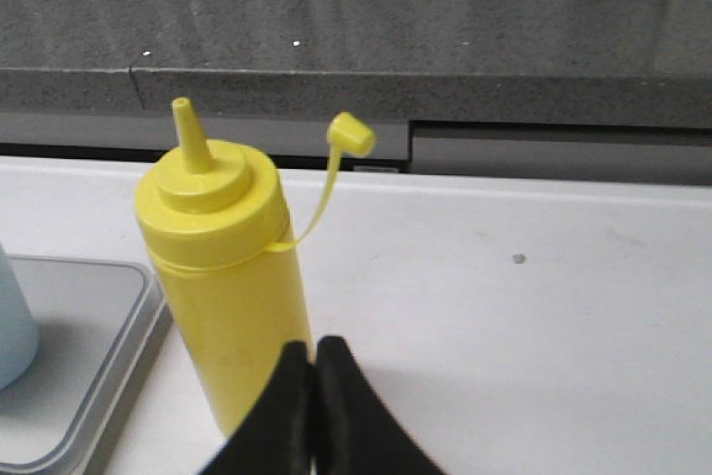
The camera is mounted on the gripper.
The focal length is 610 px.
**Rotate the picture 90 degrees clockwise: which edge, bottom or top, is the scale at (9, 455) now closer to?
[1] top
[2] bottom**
1

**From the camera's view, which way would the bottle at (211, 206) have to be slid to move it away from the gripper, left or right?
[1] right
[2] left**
2

